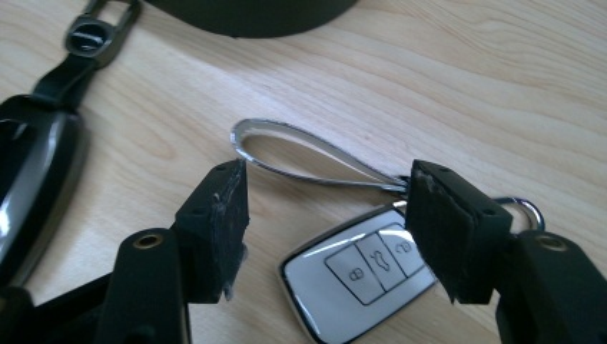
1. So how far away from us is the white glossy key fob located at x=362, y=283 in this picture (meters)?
Approximately 0.12 meters.
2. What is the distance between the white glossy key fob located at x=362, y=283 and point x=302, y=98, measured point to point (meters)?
Approximately 0.09 meters.
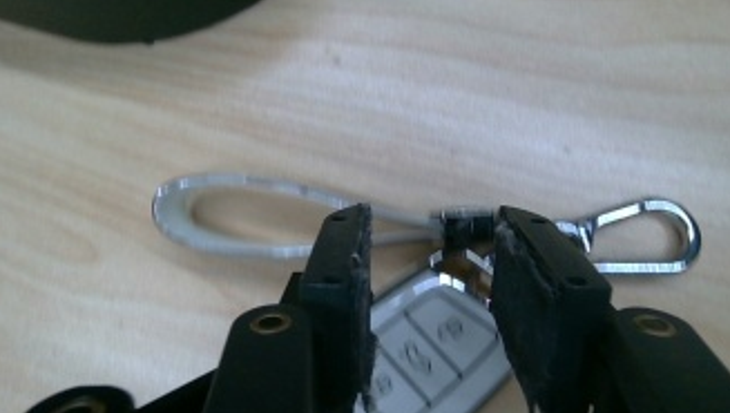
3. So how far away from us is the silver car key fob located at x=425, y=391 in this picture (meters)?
Approximately 0.12 meters.
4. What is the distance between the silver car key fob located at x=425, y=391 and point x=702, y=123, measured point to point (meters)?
Approximately 0.11 meters.
